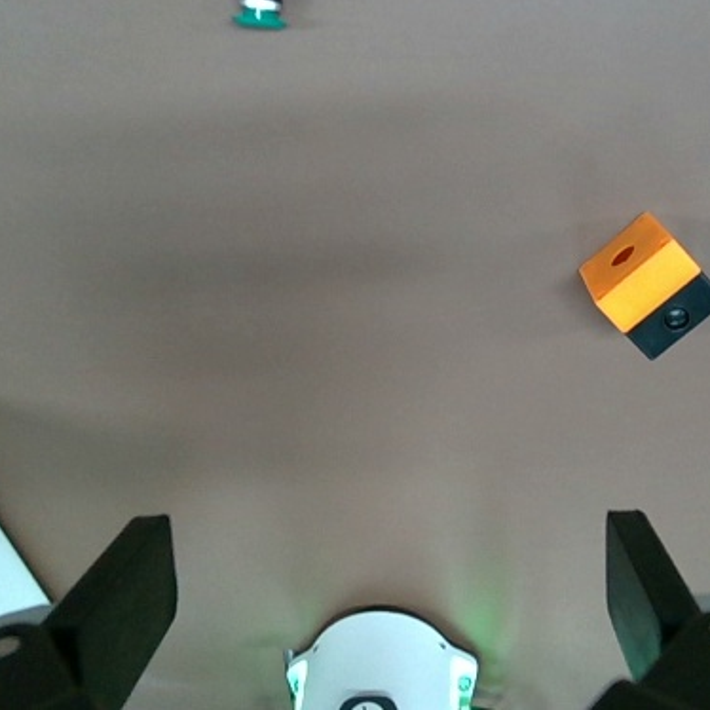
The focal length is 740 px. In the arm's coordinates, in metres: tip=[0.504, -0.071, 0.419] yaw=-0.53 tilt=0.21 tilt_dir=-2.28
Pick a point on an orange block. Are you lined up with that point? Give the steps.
Orange block: at (644, 264)
Where the gripper would land: (439, 158)
Offset right in the picture ≈ 0.147 m
Offset up in the picture ≈ -0.065 m
Picture right, in the arm's axes = (cos(yaw), sin(yaw)) = (cos(-0.53), sin(-0.53)) = (0.863, -0.506)
Picture up, in the arm's axes = (-sin(yaw), cos(yaw)) = (0.506, 0.863)
Move = offset right × picture right + offset up × picture up = 0.147 × (0.863, -0.506) + (-0.065) × (0.506, 0.863) = (0.094, -0.130) m
New position = tip + move = (0.504, -0.071) + (0.094, -0.130) = (0.598, -0.201) m
Length of the move = √(0.094² + (-0.130)²) = 0.160 m
Lined up (within 0.02 m)? 0.160 ≥ 0.02, so no
